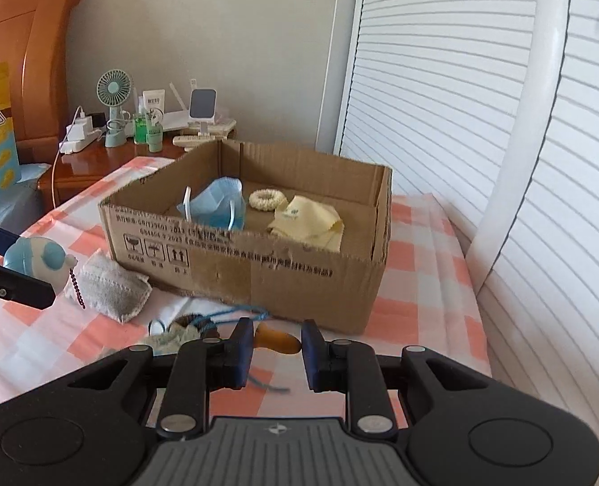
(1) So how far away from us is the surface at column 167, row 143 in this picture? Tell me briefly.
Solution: About 0.801 m.
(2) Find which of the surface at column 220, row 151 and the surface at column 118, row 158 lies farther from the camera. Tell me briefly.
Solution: Farther: the surface at column 118, row 158
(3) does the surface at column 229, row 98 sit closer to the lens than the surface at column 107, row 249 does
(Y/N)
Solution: N
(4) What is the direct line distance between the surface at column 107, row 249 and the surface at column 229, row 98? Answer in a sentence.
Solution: My estimate is 0.785 m.
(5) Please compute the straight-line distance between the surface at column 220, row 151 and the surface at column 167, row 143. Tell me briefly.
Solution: About 0.418 m apart.
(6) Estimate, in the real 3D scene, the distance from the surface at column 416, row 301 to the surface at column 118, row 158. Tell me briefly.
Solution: Estimated: 0.724 m.
